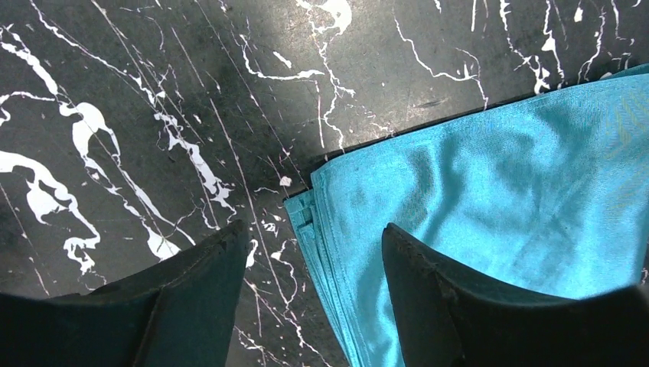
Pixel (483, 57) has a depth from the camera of 182 mm.
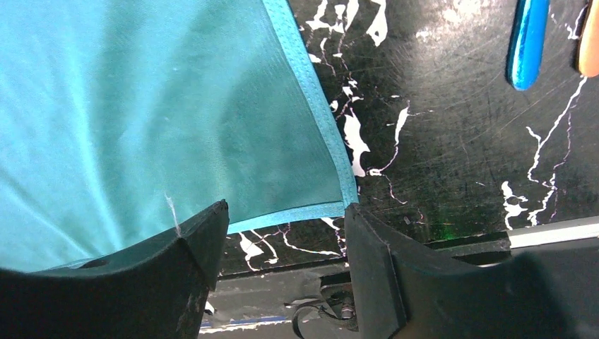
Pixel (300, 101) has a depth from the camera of 149 mm.
